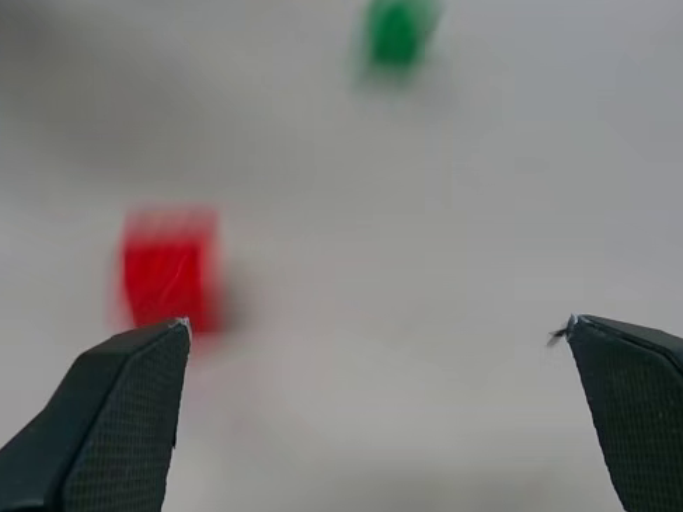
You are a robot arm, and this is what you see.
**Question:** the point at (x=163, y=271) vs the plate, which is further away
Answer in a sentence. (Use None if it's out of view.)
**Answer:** None

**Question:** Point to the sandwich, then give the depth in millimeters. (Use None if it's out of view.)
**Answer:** None

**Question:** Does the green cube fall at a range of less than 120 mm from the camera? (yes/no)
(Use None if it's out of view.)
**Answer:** no

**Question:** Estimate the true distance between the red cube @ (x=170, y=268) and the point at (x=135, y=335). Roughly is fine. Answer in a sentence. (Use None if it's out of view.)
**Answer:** Measured in 3D, the distance from the red cube @ (x=170, y=268) to the point at (x=135, y=335) is 89 mm.

